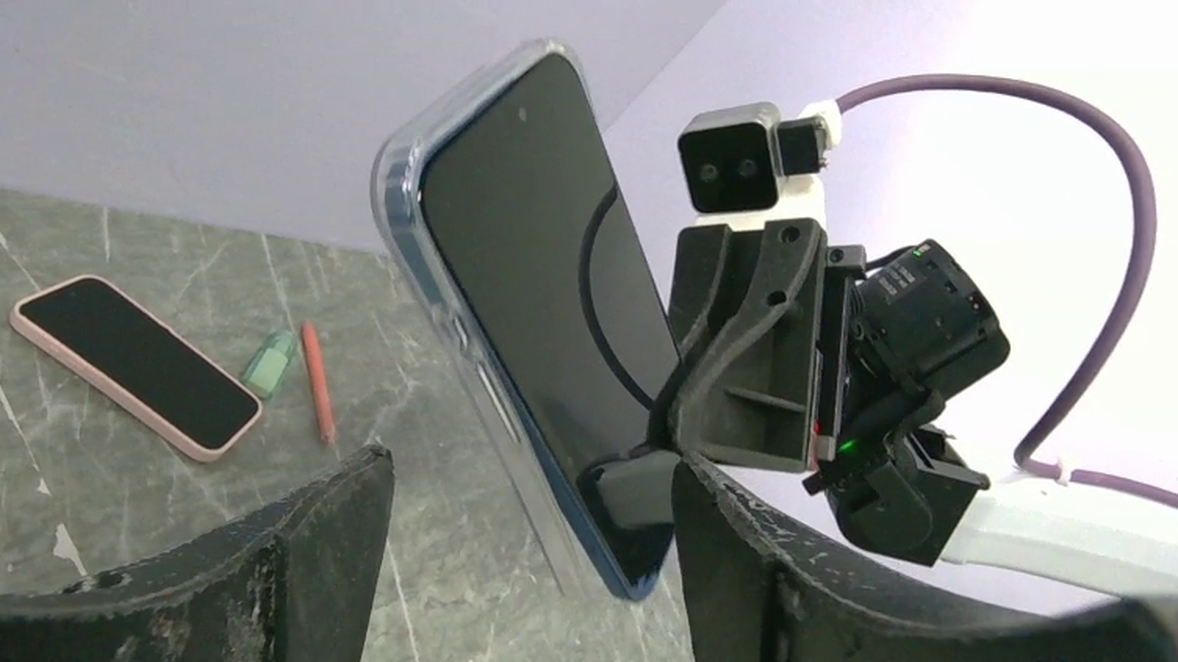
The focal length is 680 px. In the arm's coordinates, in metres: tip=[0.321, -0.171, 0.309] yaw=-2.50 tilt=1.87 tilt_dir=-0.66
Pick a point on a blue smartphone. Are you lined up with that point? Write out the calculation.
Blue smartphone: at (540, 266)
Spot straight below the gripper: below the image
Error right in the image ≈ -0.022 m
Error up in the image ≈ 0.027 m
Image right, in the arm's axes = (cos(yaw), sin(yaw)) = (cos(-2.50), sin(-2.50)) = (-0.801, -0.598)
Image up, in the arm's axes = (-sin(yaw), cos(yaw)) = (0.598, -0.801)
Move = error right * image right + error up * image up = -0.022 * (-0.801, -0.598) + 0.027 * (0.598, -0.801) = (0.034, -0.008) m
Goal = tip + move = (0.321, -0.171) + (0.034, -0.008) = (0.355, -0.179) m
Distance to move = sqrt(0.034^2 + (-0.008)^2) = 0.035 m
Lined up (within 0.02 m)? 0.035 >= 0.02, so no
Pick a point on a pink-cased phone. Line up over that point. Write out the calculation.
Pink-cased phone: at (133, 363)
Spot straight below the gripper: below the image
Error right in the image ≈ -0.136 m
Error up in the image ≈ 0.270 m
Image right, in the arm's axes = (cos(yaw), sin(yaw)) = (cos(-2.50), sin(-2.50)) = (-0.801, -0.598)
Image up, in the arm's axes = (-sin(yaw), cos(yaw)) = (0.598, -0.801)
Move = error right * image right + error up * image up = -0.136 * (-0.801, -0.598) + 0.270 * (0.598, -0.801) = (0.270, -0.135) m
Goal = tip + move = (0.321, -0.171) + (0.270, -0.135) = (0.591, -0.306) m
Distance to move = sqrt(0.270^2 + (-0.135)^2) = 0.302 m
Lined up before the move (within 0.02 m)? 0.302 >= 0.02, so no
